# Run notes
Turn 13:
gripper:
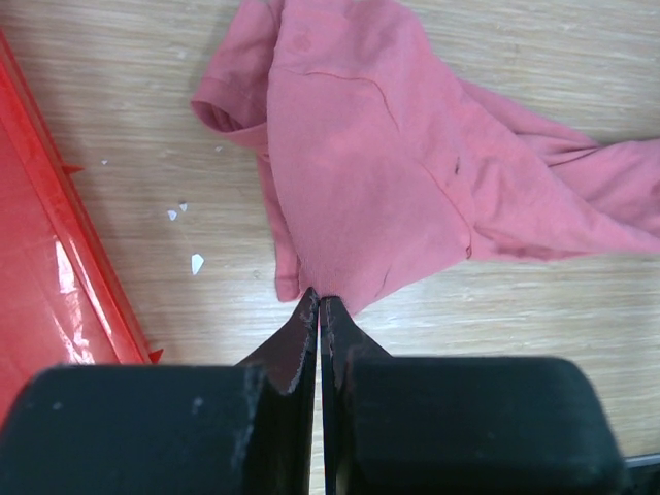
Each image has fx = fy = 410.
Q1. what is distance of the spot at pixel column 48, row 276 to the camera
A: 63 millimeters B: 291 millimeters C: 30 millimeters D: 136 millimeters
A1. B

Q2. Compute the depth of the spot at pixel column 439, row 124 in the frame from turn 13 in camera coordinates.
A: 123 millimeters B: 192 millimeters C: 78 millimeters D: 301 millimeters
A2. D

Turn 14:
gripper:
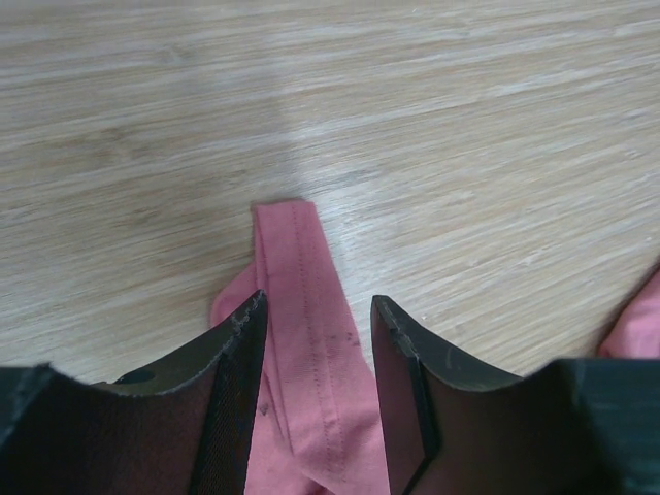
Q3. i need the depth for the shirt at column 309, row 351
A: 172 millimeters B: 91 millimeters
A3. A

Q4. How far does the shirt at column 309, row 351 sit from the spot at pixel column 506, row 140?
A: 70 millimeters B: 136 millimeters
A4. B

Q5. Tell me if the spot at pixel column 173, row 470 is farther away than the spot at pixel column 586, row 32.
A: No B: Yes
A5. A

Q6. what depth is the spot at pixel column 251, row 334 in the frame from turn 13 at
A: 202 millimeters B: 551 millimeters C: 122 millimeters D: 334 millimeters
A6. D

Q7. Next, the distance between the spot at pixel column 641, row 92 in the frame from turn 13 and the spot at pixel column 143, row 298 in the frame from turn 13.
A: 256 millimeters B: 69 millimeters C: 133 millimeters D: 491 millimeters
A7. D

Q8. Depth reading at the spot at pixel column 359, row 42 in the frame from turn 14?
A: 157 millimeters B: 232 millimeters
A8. A

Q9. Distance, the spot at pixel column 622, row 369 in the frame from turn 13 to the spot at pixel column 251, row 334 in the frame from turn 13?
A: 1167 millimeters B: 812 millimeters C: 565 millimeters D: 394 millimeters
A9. D

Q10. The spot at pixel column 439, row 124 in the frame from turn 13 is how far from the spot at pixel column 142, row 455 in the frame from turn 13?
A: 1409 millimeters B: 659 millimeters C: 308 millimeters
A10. C

